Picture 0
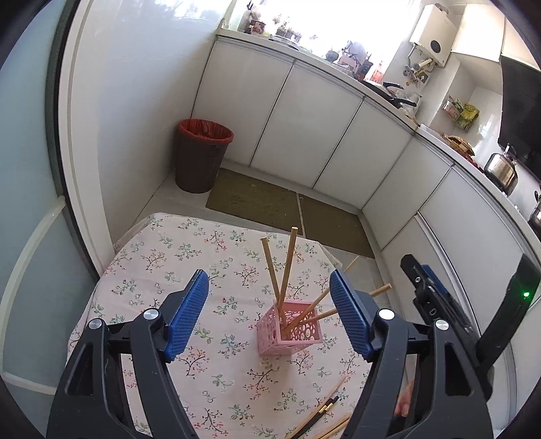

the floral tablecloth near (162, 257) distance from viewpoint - 0.39 metres
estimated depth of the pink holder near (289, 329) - 0.32 metres
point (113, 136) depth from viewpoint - 0.39 metres
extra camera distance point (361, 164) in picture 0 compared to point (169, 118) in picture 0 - 0.43 metres
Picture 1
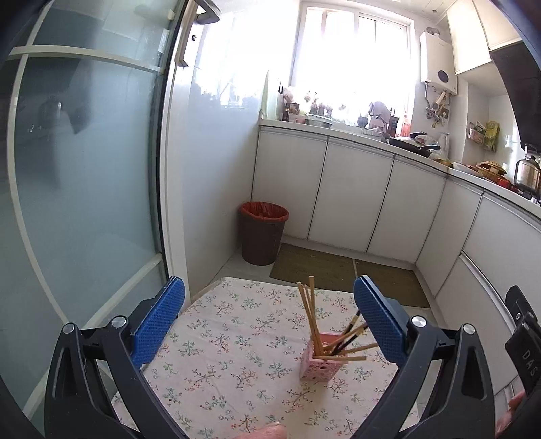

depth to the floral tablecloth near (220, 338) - 0.43 metres
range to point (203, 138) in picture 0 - 0.76 metres
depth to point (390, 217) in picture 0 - 1.06 metres
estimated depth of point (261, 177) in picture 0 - 1.23 metres
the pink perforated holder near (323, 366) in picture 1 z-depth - 0.33 metres
